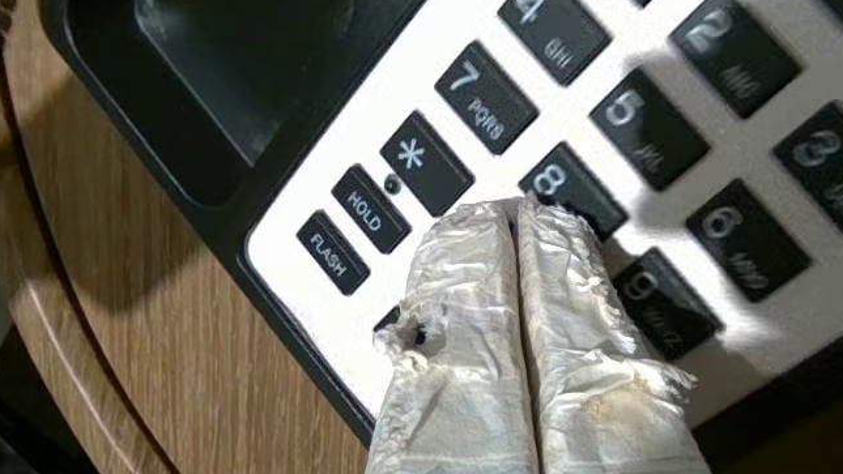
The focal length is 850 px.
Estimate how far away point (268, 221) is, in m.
0.16
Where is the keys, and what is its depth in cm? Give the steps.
Pixel: (643, 120)
Endpoints: (613, 92), (684, 170)
Size in pixels = √((684 - 613)² + (170 - 92)²) = 105 px
Actual size ≈ 1.5 cm
Depth = focal length · actual size / size in pixels = 850 · 1.5 / 105 = 12.1 cm
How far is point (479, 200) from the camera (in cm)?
13.3
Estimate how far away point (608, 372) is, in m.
0.09
